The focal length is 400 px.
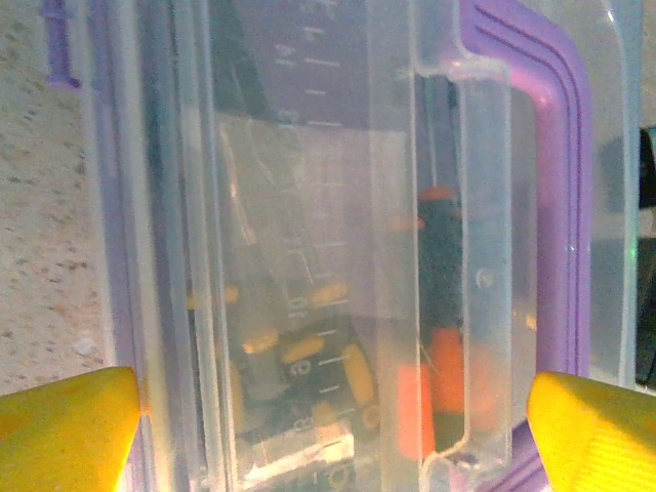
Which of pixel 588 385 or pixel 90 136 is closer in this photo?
pixel 588 385

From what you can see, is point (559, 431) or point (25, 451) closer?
point (25, 451)

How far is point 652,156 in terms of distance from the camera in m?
0.217

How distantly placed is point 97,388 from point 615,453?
0.312ft

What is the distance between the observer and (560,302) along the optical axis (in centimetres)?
16.7

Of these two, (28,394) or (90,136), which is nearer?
(28,394)

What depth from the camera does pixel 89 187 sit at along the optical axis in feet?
0.521

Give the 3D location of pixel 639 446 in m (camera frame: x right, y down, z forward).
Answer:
(0.048, 0.031, 0.061)

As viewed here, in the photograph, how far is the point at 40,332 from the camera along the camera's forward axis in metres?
0.153

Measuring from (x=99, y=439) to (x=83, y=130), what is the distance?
12.6cm

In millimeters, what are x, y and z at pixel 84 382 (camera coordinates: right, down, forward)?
(-50, 28, 81)

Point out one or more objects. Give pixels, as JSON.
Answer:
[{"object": "purple handle", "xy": [567, 204]}, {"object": "clear lid", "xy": [308, 155]}, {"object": "screwdrivers", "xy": [442, 308]}]

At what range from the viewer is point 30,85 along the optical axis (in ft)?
0.485

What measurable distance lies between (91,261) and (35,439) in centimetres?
11.2

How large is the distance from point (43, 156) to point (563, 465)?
7.44 inches

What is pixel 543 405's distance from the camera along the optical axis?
0.285ft

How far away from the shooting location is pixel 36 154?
0.150 meters

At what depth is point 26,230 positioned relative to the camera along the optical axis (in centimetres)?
15.0
